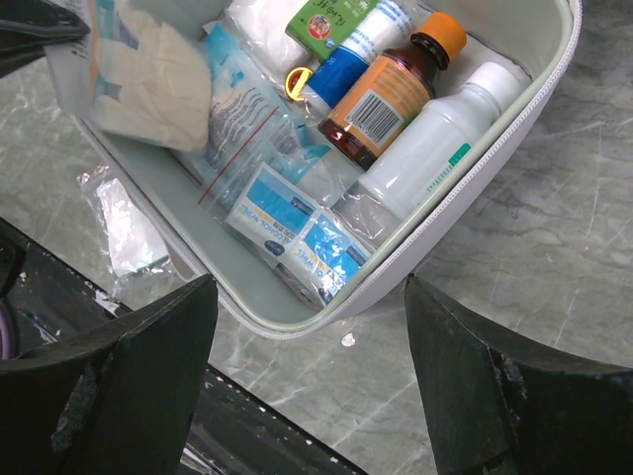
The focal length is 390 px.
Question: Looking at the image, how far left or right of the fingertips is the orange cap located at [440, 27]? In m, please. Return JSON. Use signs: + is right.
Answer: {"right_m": 0.072}

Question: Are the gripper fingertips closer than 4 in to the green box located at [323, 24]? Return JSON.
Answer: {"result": false}

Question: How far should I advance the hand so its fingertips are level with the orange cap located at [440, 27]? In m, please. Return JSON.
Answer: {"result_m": 0.157}

